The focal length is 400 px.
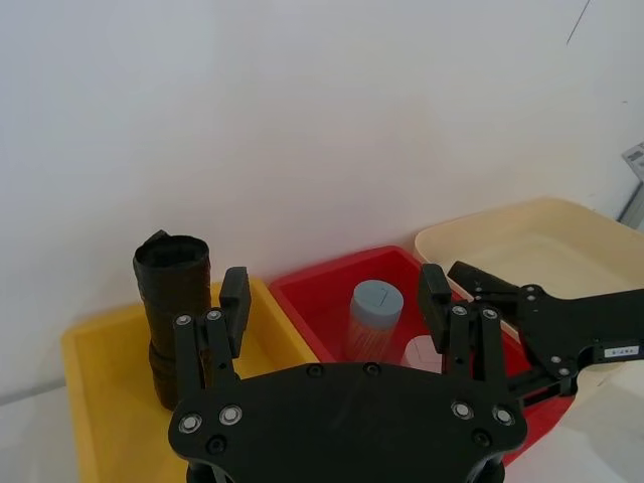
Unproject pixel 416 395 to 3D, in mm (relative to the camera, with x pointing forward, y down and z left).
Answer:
(109, 42, -26)

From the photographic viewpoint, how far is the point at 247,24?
0.926ft

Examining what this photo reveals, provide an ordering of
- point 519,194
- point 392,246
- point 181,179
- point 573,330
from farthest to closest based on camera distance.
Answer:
point 519,194 > point 392,246 > point 181,179 > point 573,330

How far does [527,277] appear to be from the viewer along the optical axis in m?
0.64

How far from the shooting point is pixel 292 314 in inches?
15.16

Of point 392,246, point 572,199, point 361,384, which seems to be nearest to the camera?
point 361,384

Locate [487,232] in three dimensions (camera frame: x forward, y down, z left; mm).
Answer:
(629, -16, -265)

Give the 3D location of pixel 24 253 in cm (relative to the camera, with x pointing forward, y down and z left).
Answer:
(29.5, 0.8, 22.3)

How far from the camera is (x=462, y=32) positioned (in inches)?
15.28

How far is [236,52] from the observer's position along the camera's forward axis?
0.29m

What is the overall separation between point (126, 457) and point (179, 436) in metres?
0.27

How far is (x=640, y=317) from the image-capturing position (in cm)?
27.2

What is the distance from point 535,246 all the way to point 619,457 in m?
0.38

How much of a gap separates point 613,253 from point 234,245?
0.63 meters

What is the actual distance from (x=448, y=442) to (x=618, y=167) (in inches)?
34.38

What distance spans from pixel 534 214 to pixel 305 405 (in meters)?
0.70

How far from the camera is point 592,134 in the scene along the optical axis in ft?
2.07

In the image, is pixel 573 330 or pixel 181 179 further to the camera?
pixel 181 179

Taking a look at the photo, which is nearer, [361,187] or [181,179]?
[181,179]

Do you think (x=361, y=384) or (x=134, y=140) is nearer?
(x=361, y=384)

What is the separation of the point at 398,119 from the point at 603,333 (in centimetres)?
26.1

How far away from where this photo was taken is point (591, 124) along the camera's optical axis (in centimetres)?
61.4

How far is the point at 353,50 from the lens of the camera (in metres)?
0.34
